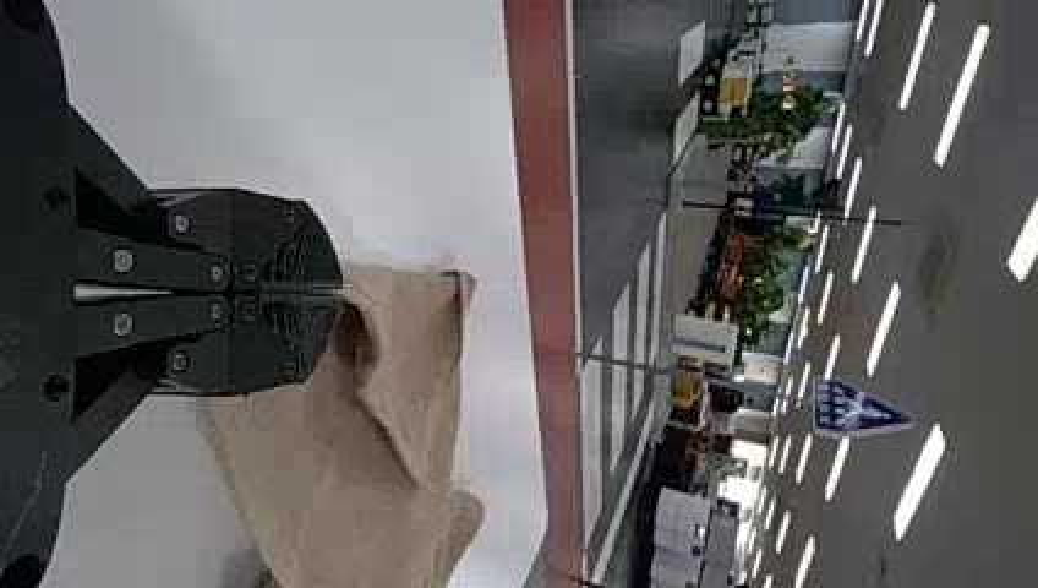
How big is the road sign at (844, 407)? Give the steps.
Actual span ≈ 43.1 cm
Edge pixels: (813, 407), (894, 407)
Apparent span = 894 − 813 = 81 px
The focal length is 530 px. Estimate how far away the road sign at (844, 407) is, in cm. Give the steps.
Depth = focal length × actual span / apparent span = 530 × 43.1 / 81 = 282.0 cm
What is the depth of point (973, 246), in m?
4.302
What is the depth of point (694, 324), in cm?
792.5
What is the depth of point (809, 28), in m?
11.151
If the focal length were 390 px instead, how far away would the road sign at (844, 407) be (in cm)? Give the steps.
Depth = focal length × actual span / apparent span = 390 × 43.1 / 81 = 207.5 cm
